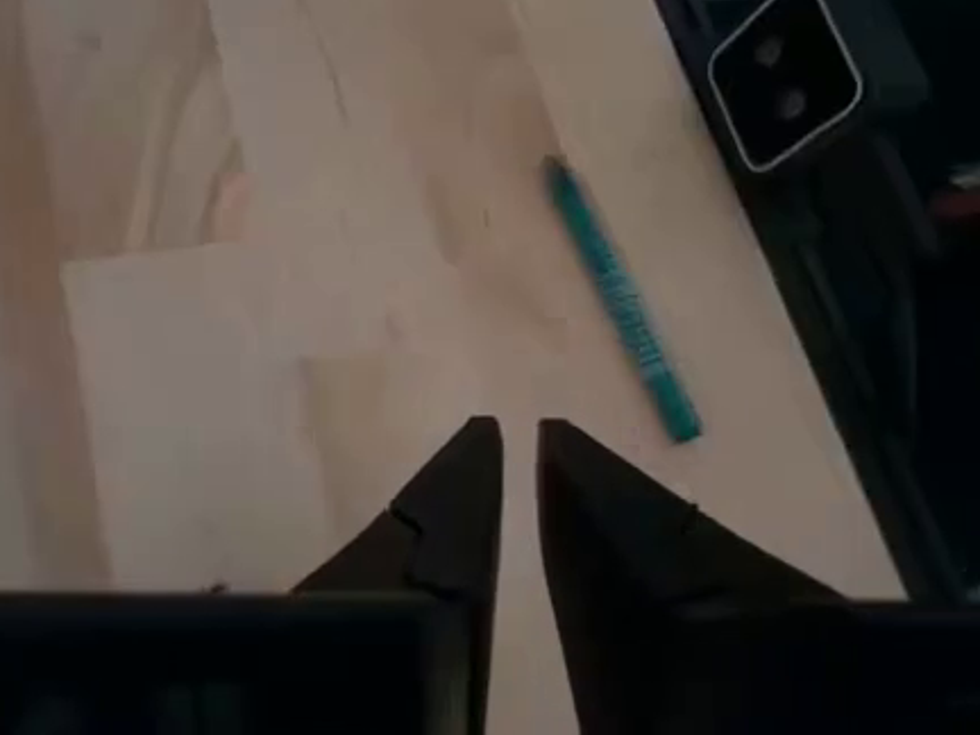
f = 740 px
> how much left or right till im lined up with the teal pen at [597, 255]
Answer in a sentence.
The side offset from the fingertips to the teal pen at [597, 255] works out to 2.9 centimetres right.
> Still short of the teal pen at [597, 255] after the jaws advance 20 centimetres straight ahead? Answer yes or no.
No.
